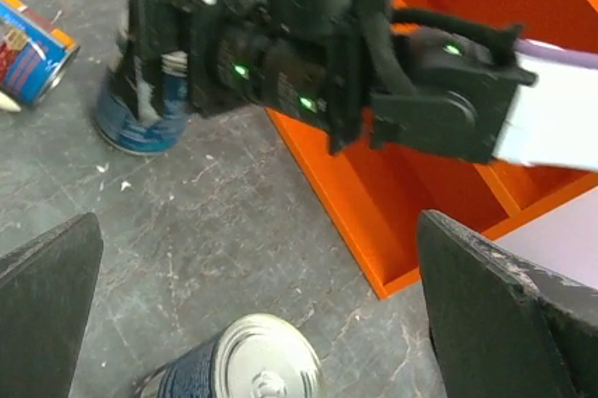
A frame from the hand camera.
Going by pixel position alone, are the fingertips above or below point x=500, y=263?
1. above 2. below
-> 1. above
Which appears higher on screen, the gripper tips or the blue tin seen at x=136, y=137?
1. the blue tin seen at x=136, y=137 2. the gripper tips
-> 1. the blue tin seen at x=136, y=137
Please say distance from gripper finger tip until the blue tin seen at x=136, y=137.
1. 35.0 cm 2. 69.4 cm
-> 1. 35.0 cm
